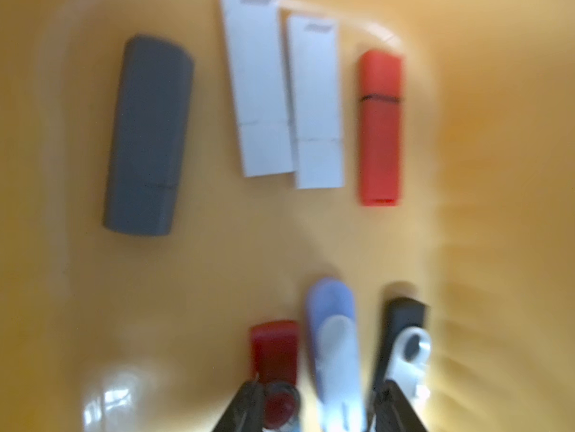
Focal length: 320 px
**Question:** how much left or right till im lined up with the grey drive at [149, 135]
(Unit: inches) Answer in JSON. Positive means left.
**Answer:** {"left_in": 2.0}

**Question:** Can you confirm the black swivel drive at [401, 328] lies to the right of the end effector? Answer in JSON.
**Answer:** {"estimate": true}

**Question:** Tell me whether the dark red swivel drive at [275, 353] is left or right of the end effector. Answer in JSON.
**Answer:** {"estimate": "left"}

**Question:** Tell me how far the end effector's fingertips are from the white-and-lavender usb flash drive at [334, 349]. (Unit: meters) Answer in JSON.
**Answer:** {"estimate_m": 0.018}

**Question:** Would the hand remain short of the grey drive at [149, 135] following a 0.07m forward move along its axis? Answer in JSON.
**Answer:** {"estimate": false}

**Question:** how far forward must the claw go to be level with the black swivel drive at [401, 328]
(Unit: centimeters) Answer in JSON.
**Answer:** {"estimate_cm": 3.2}

